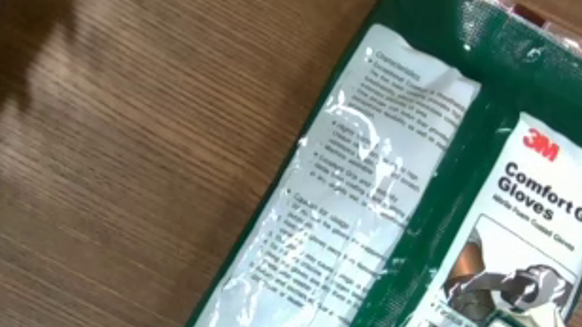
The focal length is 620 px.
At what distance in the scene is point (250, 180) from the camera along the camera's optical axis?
0.257m

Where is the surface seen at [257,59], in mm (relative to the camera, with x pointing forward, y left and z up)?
(263, 15, 45)

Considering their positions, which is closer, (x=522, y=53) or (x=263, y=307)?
(x=263, y=307)

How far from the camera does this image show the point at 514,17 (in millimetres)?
274

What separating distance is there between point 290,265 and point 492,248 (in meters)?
0.080

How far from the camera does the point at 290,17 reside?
0.266 meters

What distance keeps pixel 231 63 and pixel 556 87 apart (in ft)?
0.456

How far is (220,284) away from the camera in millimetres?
237

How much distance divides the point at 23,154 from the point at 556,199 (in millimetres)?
219

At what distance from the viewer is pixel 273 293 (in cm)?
23.6

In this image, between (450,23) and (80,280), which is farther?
(450,23)

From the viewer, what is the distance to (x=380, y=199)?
0.244m

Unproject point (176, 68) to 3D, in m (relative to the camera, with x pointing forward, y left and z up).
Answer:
(0.259, 0.049, 0.040)

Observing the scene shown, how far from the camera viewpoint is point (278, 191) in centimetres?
24.3

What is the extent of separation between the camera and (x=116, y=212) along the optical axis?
250 millimetres

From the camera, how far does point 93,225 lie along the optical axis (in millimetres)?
249

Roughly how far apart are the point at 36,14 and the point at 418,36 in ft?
0.533

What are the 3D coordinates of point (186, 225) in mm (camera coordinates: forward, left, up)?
(253, 44, -26)

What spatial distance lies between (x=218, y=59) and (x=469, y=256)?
130mm

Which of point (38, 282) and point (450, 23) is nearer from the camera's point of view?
point (38, 282)

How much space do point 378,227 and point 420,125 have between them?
1.76 inches
